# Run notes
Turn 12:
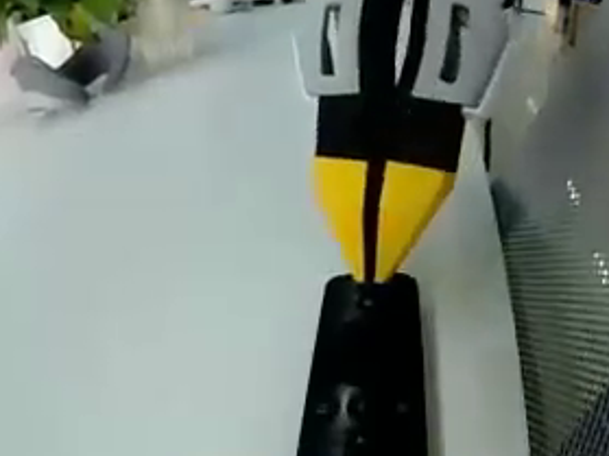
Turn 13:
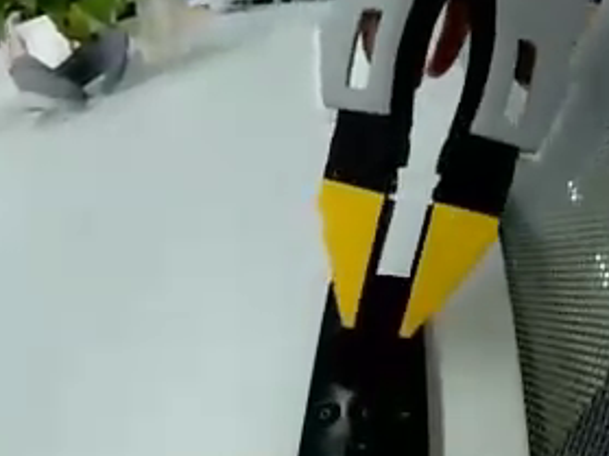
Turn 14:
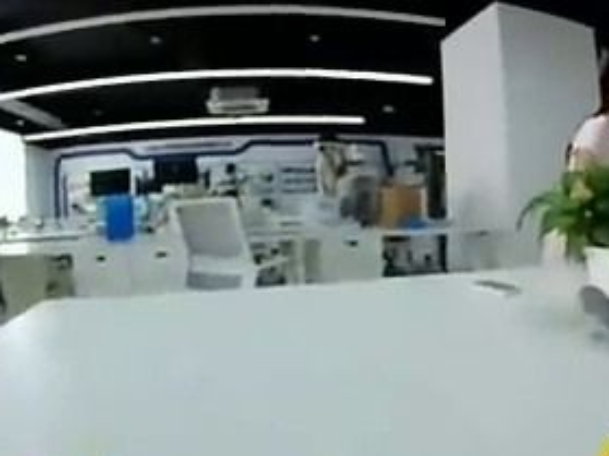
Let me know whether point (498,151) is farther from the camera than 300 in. no
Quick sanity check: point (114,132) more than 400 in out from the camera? no
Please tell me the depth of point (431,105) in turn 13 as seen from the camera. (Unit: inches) 16 in
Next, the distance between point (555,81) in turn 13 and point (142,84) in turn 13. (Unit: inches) 22 in
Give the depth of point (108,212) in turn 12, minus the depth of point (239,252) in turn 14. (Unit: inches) -76 in
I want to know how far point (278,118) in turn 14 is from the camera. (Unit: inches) 201 in
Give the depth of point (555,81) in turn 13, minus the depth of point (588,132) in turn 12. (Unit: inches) -3 in
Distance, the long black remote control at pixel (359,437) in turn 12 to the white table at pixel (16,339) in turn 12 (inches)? 7 in
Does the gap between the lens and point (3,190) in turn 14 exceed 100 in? yes
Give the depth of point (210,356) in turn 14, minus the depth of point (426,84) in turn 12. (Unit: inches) 20 in
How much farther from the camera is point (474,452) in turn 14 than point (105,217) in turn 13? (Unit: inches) 3 in
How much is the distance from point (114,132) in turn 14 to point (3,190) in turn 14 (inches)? 64 in
